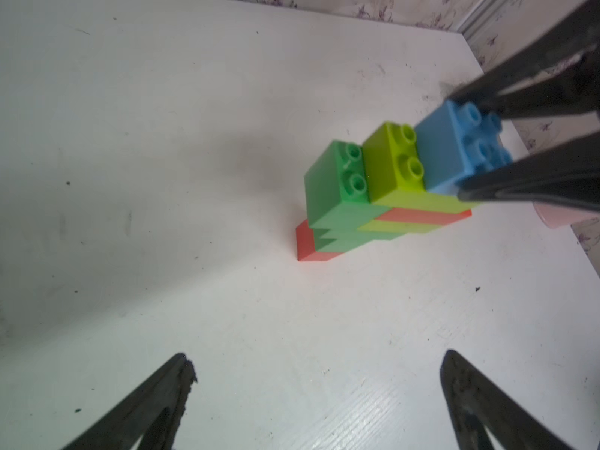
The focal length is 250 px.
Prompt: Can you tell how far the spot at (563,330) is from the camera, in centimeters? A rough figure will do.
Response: 38 cm

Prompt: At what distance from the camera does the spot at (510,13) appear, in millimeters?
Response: 555 mm

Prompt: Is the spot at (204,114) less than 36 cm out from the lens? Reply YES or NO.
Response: YES

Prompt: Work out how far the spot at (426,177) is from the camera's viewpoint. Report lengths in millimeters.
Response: 114 mm

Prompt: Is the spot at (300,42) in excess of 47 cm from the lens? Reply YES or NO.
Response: NO

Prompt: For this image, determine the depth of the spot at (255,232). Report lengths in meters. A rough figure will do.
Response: 0.24 m

